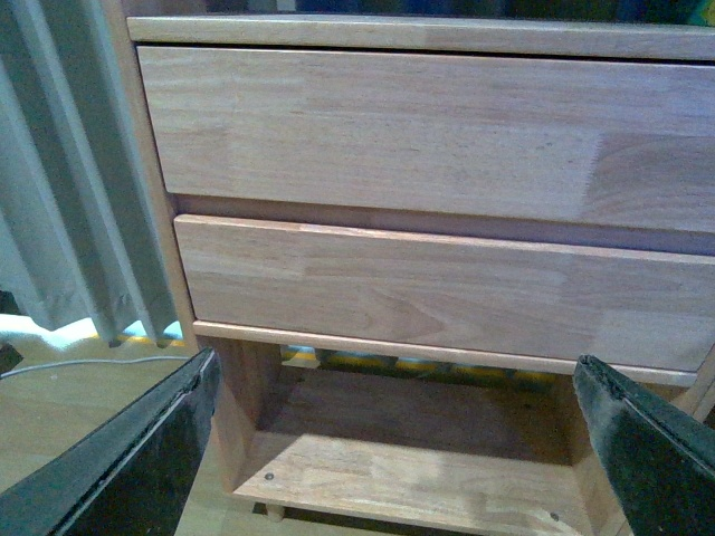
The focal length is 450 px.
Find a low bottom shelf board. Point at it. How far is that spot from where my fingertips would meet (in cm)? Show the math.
Where the fingertips would meet: at (395, 368), depth ≈ 10.2 cm
Low bottom shelf board: at (467, 458), depth ≈ 74.5 cm
Forward = object depth − fingertip depth = 74.5 − 10.2 = 64.3 cm
Right of the fingertips ≈ 17.7 cm
Down from the fingertips ≈ 28.8 cm
Straight-line distance = √(forward² + right² + down²) = √(64.3² + 17.7² + 28.8²) = 72.6 cm
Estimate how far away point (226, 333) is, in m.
0.509
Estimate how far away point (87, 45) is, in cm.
77.8
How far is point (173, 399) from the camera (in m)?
0.081
